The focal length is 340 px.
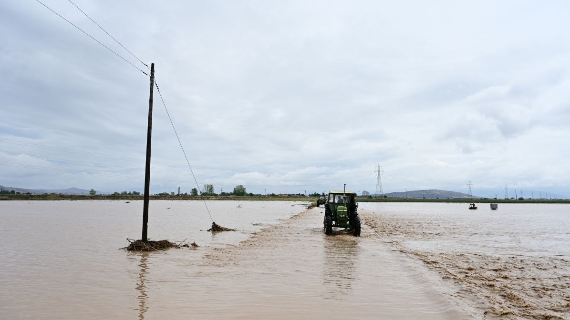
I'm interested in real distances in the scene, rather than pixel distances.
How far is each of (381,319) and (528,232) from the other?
2382 cm

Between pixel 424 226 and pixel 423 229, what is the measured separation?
2.40 metres

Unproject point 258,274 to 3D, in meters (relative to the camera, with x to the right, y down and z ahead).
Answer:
(-0.75, 3.26, 9.76)

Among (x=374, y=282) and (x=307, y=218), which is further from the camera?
(x=307, y=218)

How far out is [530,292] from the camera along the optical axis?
7.89 metres

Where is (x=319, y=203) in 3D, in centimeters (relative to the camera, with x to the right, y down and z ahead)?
(199, 255, 1987)

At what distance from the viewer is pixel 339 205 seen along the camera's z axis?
65.9ft

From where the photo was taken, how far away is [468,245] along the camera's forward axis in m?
16.9

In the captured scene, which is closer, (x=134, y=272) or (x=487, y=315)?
(x=487, y=315)

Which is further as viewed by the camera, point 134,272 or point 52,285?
point 134,272

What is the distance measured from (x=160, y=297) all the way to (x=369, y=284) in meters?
5.01

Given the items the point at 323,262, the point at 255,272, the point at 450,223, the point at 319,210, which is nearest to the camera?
the point at 255,272

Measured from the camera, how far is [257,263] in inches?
452

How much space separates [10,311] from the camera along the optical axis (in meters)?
6.50

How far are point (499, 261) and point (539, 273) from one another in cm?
197

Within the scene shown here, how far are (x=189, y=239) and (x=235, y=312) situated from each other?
44.6ft

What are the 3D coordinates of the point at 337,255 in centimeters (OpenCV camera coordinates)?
(202, 370, 1323)

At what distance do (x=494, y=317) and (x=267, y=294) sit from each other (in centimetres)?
440

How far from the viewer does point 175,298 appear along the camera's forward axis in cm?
724

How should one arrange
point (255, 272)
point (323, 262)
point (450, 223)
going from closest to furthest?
1. point (255, 272)
2. point (323, 262)
3. point (450, 223)

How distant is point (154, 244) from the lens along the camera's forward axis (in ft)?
49.3

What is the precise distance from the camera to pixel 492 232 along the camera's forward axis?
23.5 m

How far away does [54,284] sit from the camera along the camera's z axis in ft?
28.6
